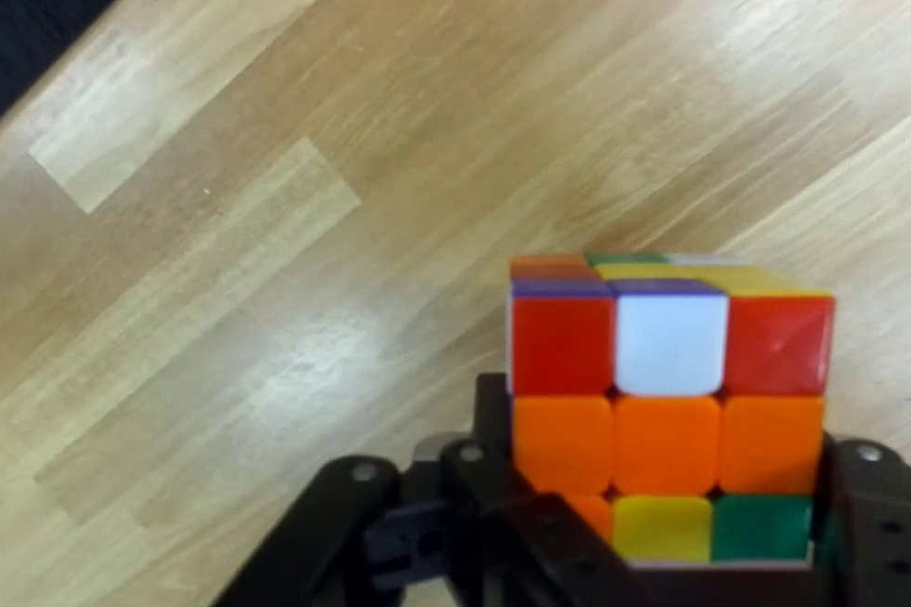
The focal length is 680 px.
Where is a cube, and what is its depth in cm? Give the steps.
Location: (671, 309)
Endpoints: (615, 337), (726, 337)
Apparent span = 726 - 615 = 111 px
Physical span ≈ 2.0 cm
Distance = focal length × physical span / apparent span = 680 × 2.0 / 111 = 12.3 cm
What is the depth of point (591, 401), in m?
0.125
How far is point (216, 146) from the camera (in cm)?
21.8
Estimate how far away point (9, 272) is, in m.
0.235
